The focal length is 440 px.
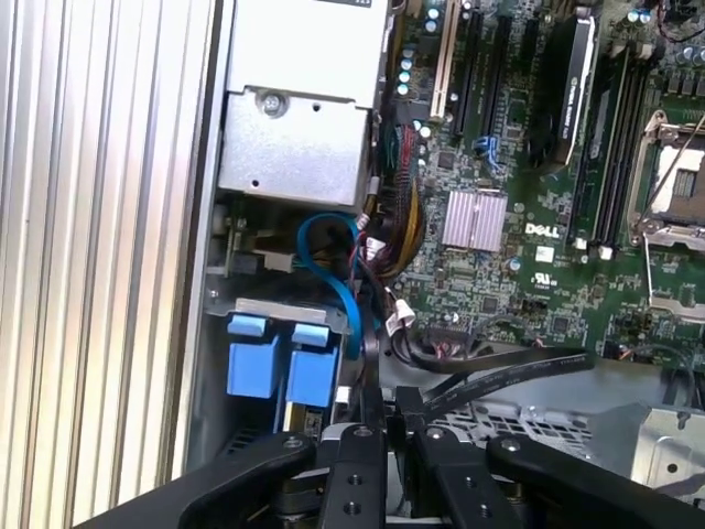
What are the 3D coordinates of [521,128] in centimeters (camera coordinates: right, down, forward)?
(12.7, -10.6, 32.6)

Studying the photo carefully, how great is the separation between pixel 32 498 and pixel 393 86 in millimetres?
470

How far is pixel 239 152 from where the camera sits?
0.637 ft

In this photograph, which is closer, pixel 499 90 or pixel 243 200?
pixel 243 200

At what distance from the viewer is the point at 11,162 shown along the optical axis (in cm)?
36.3

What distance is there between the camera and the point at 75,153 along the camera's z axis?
1.182 ft

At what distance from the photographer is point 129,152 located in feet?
1.18

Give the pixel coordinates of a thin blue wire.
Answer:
(343, 287)

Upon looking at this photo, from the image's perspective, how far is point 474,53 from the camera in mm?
318

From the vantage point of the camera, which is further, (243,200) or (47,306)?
(47,306)

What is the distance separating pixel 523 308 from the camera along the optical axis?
0.34m

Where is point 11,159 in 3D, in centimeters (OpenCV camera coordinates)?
(-28.8, -9.3, 36.3)

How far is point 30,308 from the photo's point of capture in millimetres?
371

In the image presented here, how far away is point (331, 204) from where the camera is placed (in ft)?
0.65

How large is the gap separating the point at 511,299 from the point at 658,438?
126mm

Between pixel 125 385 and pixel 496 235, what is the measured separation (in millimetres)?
335

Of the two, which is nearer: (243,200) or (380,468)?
(380,468)

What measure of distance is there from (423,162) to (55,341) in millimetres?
345
